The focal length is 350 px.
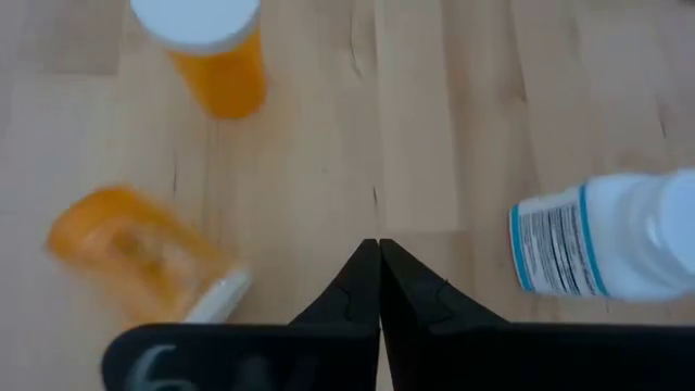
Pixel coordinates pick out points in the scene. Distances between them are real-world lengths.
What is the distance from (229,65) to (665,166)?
0.259 meters

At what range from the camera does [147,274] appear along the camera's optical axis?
129mm

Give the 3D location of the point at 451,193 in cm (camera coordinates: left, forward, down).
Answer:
(-5.6, 19.3, -0.3)

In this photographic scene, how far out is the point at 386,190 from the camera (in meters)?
0.188

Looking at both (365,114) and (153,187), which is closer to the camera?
(153,187)

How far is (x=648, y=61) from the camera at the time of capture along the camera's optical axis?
9.21 inches

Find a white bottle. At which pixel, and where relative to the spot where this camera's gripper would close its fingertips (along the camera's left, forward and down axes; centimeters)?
[608,250], offset (-8.8, 2.3, 0.1)

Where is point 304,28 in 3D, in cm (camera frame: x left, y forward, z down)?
(2.6, 20.1, -9.8)

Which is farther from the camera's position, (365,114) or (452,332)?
(365,114)

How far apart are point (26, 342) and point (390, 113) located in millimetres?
201

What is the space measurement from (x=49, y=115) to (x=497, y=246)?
0.782 ft

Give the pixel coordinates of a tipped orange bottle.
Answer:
(142, 244)

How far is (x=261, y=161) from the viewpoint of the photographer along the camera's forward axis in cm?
18.1

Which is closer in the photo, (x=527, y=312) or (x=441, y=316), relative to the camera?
(x=441, y=316)

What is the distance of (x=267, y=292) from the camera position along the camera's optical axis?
0.551ft

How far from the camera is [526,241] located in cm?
17.8

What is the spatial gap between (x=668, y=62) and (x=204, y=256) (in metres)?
0.313

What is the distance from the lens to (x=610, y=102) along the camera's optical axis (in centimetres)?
22.2

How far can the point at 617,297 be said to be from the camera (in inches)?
5.50
